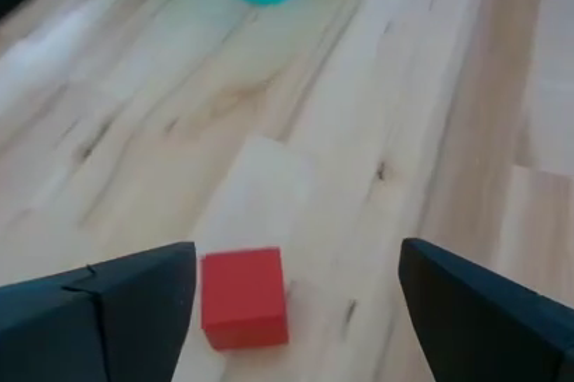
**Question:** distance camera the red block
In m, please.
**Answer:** 0.165 m

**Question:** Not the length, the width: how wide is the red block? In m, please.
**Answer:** 0.030 m

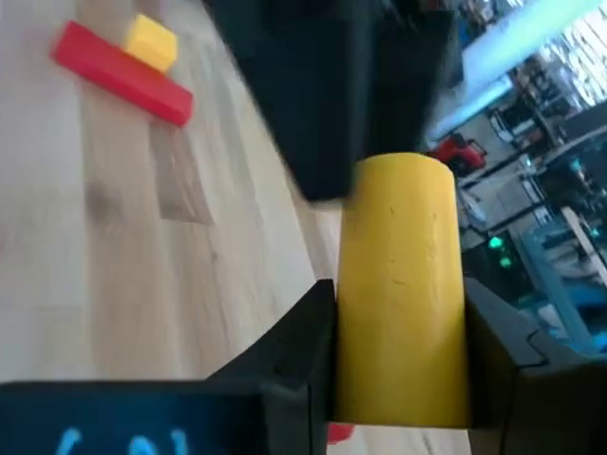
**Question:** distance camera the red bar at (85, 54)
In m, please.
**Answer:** 0.261 m

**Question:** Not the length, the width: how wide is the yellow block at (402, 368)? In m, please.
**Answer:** 0.027 m

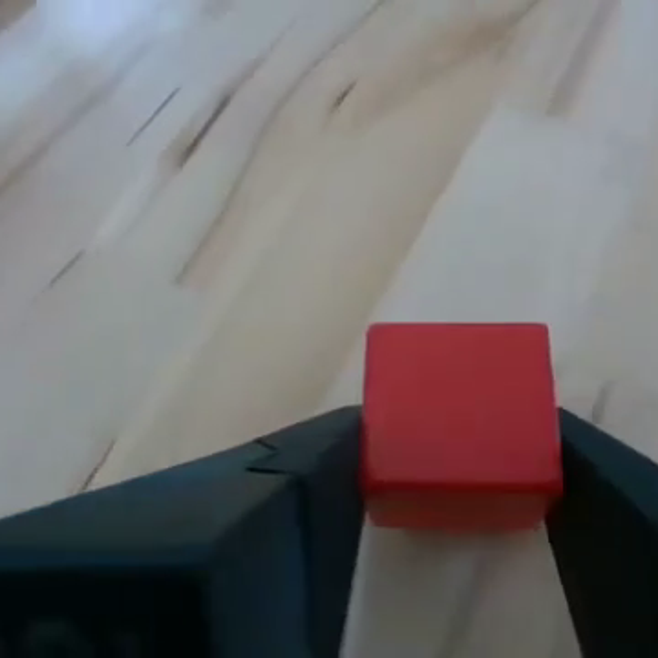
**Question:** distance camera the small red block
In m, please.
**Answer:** 0.092 m

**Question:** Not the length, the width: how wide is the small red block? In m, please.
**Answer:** 0.031 m

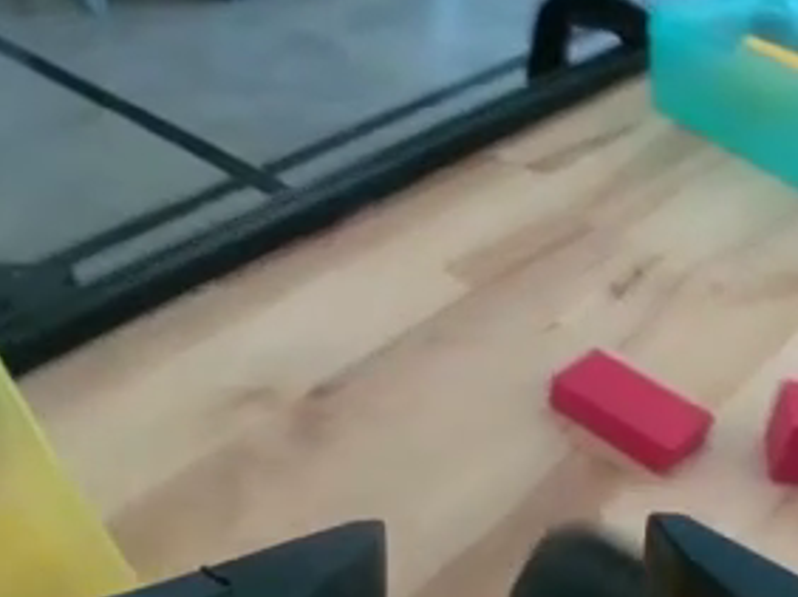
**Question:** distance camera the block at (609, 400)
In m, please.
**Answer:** 0.370 m

